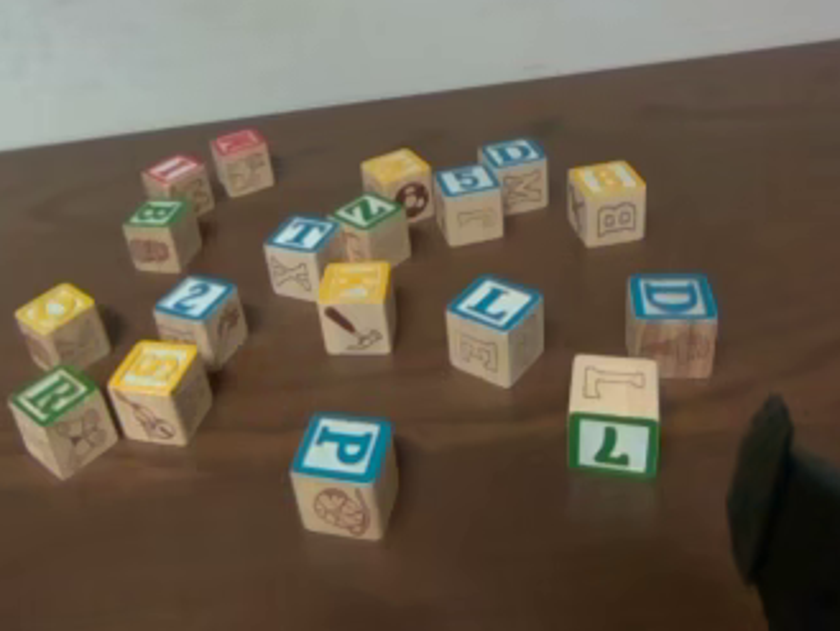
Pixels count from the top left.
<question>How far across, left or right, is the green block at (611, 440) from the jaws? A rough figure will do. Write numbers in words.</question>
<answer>Right: ten centimetres</answer>
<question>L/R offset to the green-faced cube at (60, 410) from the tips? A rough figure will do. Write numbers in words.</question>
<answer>Left: ten centimetres</answer>
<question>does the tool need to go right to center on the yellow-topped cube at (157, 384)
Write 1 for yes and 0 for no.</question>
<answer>0</answer>
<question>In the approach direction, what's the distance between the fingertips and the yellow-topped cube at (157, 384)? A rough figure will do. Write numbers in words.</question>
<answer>Twenty-one centimetres</answer>
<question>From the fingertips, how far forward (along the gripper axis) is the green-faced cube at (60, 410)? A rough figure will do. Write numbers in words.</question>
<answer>Twenty centimetres</answer>
